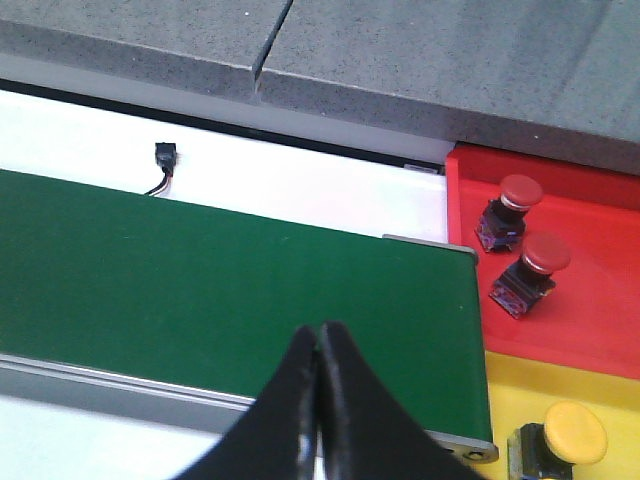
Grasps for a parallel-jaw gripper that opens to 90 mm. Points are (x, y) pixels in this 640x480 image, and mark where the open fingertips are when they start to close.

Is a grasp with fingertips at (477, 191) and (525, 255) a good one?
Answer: No

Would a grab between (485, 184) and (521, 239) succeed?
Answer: Yes

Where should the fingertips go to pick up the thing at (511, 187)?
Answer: [[481, 195], [540, 224]]

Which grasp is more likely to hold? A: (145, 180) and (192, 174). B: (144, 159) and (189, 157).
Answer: B

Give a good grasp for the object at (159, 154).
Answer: [[146, 160], [187, 159]]

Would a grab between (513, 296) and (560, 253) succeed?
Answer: Yes

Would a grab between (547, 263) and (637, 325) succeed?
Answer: No

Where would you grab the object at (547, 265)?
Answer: [[501, 250], [565, 291]]

